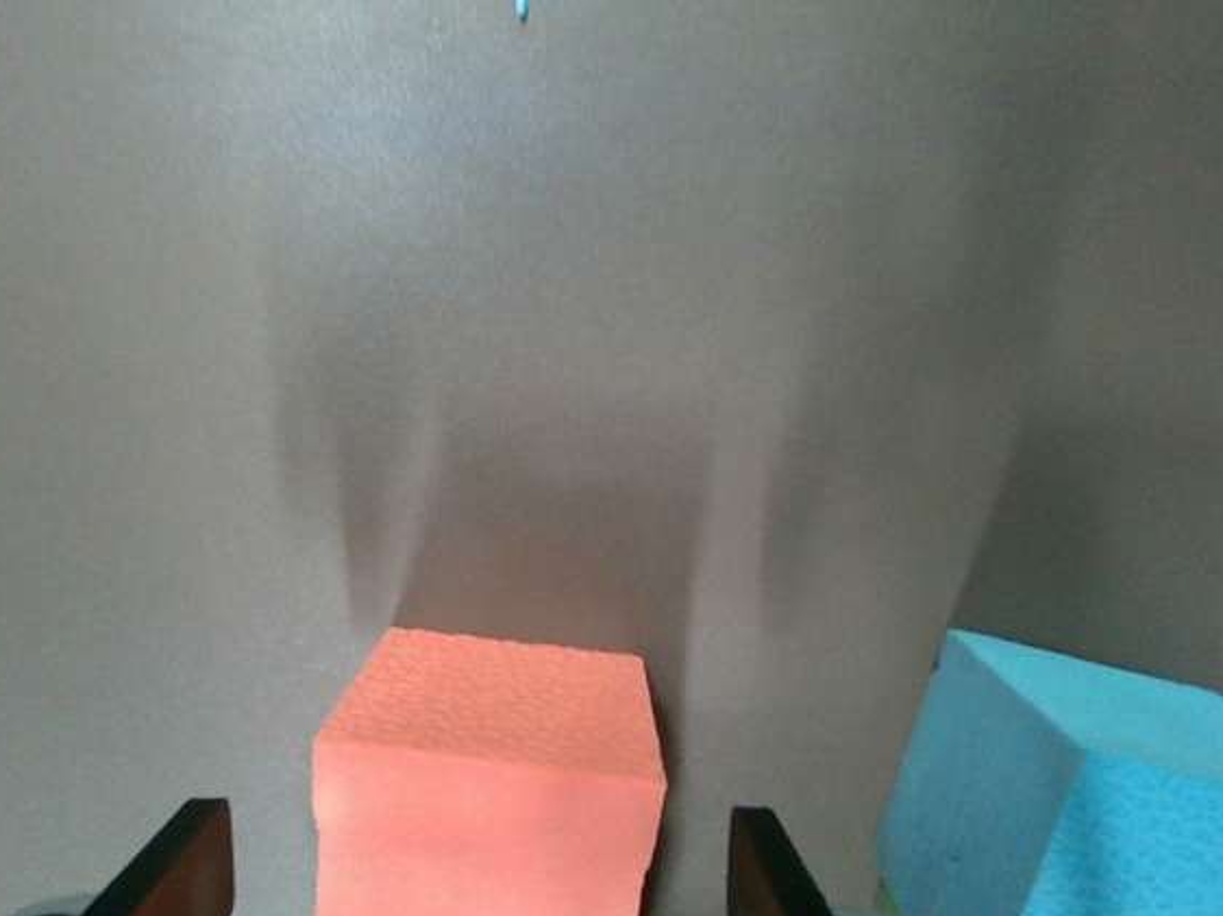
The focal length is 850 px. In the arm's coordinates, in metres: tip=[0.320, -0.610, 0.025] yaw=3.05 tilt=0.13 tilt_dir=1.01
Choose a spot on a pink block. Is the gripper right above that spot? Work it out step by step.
Pink block: at (488, 773)
Spot straight below the gripper: (482, 850)
Offset right in the picture ≈ 0.004 m
Offset up in the picture ≈ 0.029 m
Picture right, in the arm's axes = (cos(yaw), sin(yaw)) = (cos(3.05), sin(3.05)) = (-0.996, 0.091)
Picture up, in the arm's axes = (-sin(yaw), cos(yaw)) = (-0.091, -0.996)
Move = offset right × picture right + offset up × picture up = 0.004 × (-0.996, 0.091) + 0.029 × (-0.091, -0.996) = (-0.007, -0.029) m
Goal = tip + move = (0.320, -0.610) + (-0.007, -0.029) = (0.313, -0.639) m
Distance to move = √((-0.007)² + (-0.029)²) = 0.030 m
Lined up (within 0.02 m)? 0.030 ≥ 0.02, so no
